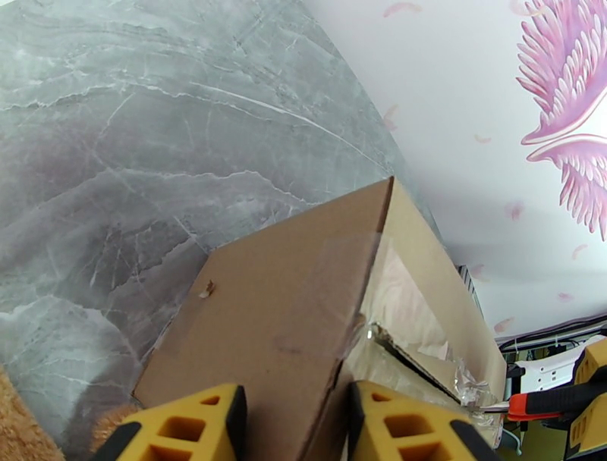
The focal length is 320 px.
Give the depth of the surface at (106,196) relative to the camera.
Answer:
19.8 centimetres
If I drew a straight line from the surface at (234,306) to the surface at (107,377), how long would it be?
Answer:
11.3 centimetres
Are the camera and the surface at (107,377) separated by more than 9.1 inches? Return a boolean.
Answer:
false
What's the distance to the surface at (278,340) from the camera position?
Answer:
11.1 centimetres
